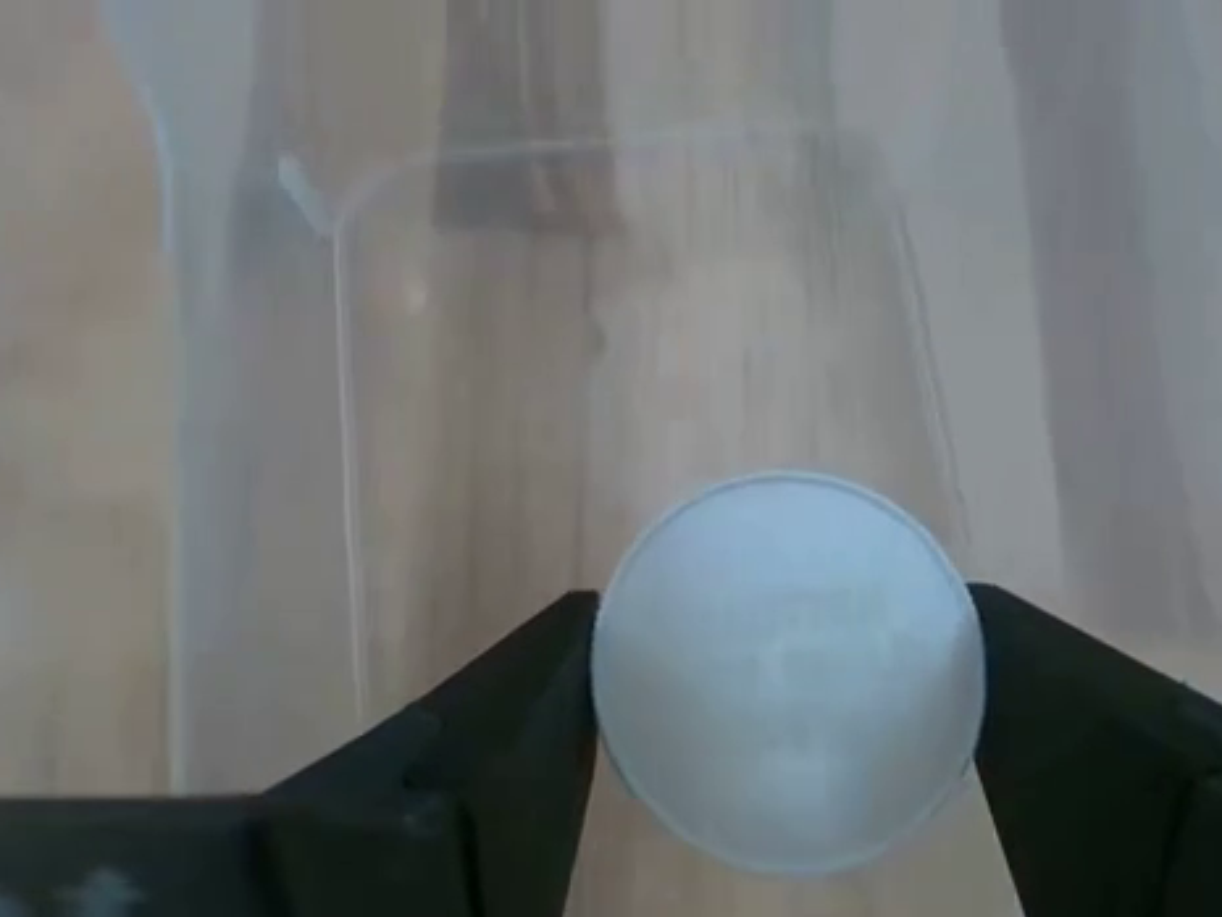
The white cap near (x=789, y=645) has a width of 0.043 m.
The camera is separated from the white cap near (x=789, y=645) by 0.094 m.
